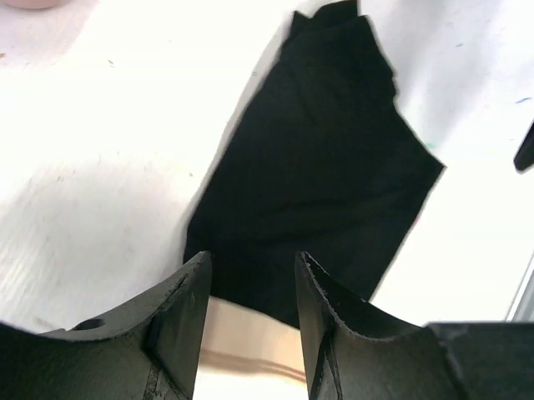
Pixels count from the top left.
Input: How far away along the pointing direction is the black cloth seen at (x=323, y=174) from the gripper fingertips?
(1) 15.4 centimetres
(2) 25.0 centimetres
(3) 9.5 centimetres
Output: 3
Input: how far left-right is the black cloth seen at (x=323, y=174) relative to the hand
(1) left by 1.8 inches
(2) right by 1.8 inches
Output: 2
